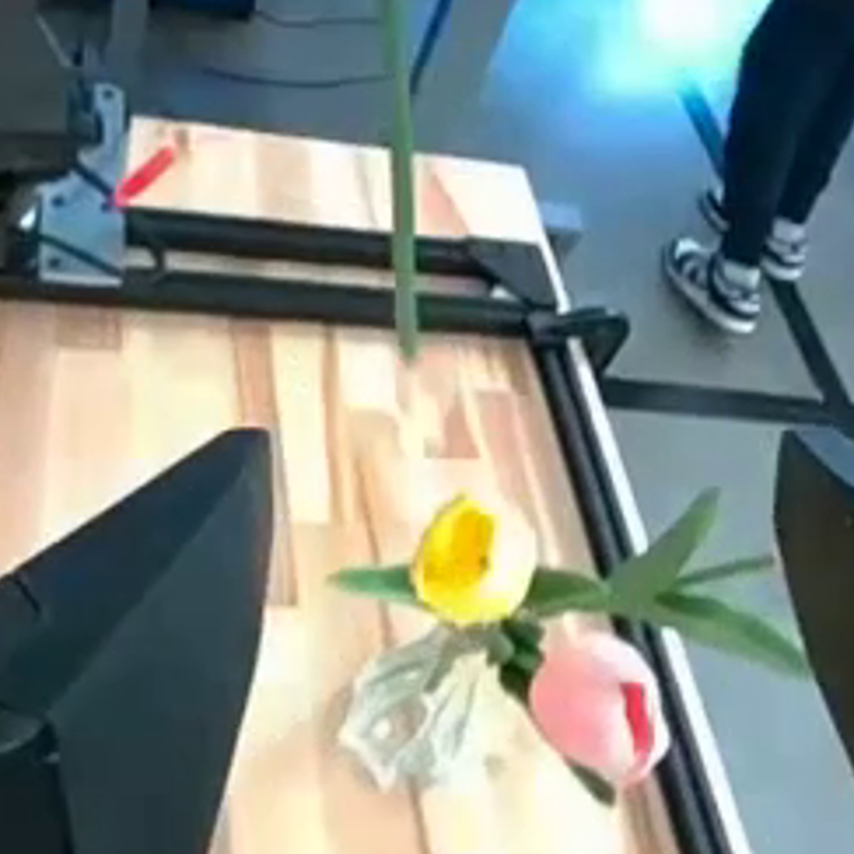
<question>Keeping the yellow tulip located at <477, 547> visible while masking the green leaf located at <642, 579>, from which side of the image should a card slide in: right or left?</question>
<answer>right</answer>
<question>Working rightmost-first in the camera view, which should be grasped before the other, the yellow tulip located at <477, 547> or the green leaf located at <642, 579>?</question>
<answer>the green leaf</answer>
